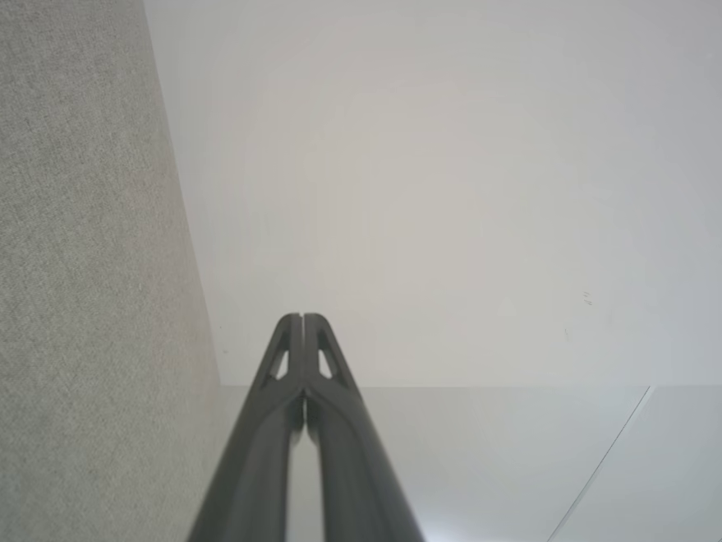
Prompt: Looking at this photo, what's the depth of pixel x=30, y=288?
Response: 16.6 cm.

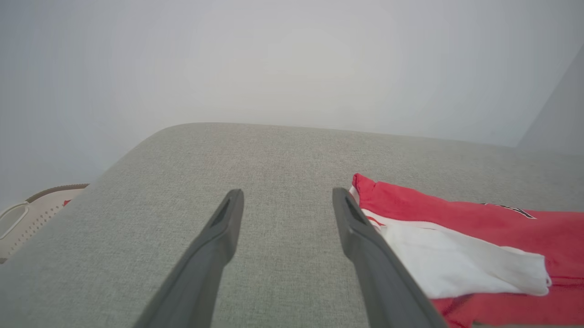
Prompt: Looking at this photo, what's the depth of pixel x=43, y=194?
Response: 59.5 cm.

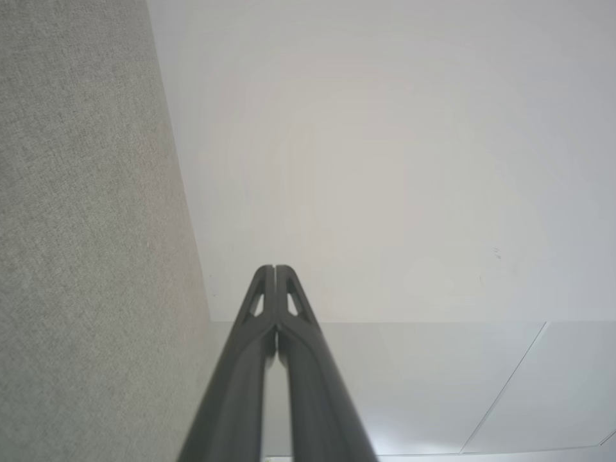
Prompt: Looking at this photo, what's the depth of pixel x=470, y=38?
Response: 45.4 cm.

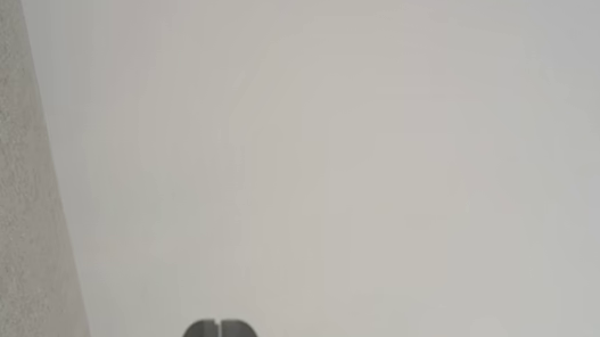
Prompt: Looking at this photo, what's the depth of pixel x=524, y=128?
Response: 53.0 cm.

